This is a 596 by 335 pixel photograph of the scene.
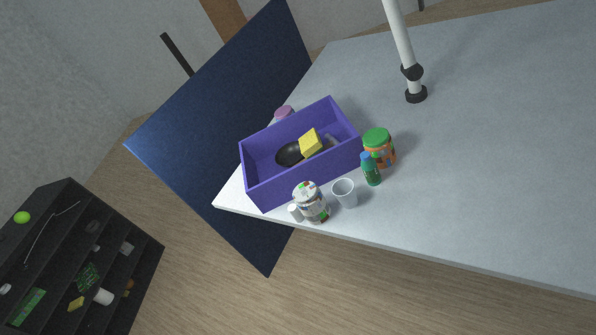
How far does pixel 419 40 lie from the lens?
4.567 ft

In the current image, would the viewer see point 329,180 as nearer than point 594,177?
No

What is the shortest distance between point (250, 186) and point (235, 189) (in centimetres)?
20.6

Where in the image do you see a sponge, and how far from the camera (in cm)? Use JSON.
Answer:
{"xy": [310, 143], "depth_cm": 103.7}

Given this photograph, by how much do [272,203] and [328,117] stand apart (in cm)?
42.6

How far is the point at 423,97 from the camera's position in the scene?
109.0 centimetres

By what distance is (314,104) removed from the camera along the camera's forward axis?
1159 mm

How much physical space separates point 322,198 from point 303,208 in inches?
2.52

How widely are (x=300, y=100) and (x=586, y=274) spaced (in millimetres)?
1155

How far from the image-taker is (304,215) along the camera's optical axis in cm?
89.1

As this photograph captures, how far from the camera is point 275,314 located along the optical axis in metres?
1.628

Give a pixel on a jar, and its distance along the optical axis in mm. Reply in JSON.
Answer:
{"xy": [311, 203], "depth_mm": 847}

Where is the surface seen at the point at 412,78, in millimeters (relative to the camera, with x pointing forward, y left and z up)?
(1042, -390, 304)

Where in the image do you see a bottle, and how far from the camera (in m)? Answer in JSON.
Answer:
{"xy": [370, 169], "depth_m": 0.879}

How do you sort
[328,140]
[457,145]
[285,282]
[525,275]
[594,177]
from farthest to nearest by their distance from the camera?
[285,282], [328,140], [457,145], [594,177], [525,275]

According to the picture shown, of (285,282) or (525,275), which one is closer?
(525,275)

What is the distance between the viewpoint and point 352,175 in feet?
3.265

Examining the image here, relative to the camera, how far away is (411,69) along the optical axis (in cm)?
101.9

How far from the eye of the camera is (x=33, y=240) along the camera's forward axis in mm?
1827

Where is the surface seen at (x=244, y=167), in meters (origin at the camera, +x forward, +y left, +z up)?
(1.064, 0.187, 0.001)
